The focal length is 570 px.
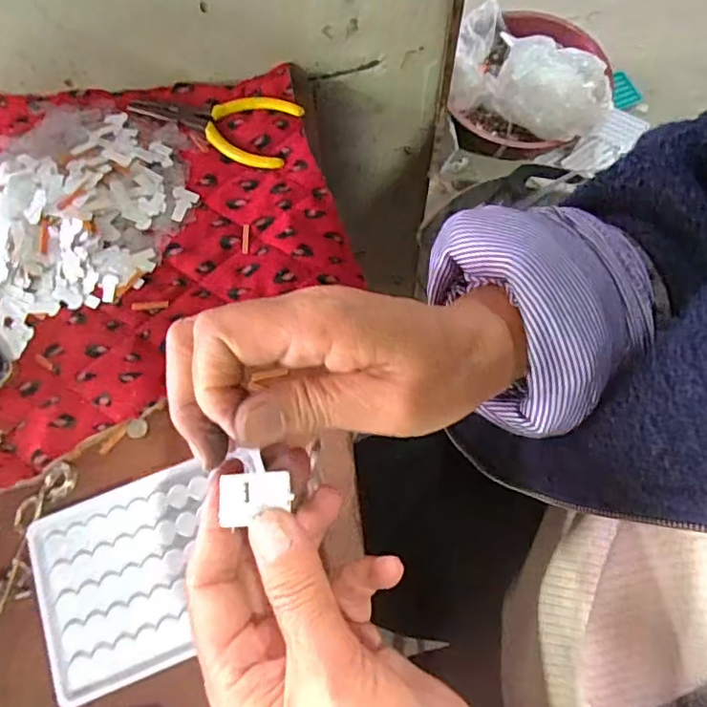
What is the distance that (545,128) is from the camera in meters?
1.21

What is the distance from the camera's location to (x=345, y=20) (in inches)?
15.62

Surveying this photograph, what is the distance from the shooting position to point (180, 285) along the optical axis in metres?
0.36

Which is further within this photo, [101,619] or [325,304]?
[101,619]

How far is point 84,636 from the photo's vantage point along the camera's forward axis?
0.29 m

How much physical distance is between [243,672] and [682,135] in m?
0.32

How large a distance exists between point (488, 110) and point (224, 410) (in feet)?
4.23

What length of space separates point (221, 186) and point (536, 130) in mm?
1045

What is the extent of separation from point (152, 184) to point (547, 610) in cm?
37.4

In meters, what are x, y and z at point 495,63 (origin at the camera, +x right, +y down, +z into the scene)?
(0.334, -0.682, 1.342)

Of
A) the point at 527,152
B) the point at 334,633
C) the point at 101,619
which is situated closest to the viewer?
the point at 334,633

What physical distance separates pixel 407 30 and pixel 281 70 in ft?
0.31

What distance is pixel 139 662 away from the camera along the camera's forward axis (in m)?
0.29

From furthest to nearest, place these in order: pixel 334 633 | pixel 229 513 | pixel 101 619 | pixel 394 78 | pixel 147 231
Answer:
pixel 394 78 → pixel 147 231 → pixel 101 619 → pixel 229 513 → pixel 334 633

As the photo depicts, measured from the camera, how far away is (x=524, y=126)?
1253mm

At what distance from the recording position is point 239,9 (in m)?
0.38

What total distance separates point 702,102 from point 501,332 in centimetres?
161.4

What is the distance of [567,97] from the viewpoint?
1.16 metres

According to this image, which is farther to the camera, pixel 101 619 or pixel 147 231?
pixel 147 231

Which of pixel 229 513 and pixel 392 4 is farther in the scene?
pixel 392 4

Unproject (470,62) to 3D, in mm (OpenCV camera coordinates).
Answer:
(270, -672, 1318)

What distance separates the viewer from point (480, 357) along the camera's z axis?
0.23m

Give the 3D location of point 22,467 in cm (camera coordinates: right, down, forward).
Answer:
(-18.6, 6.4, 32.1)
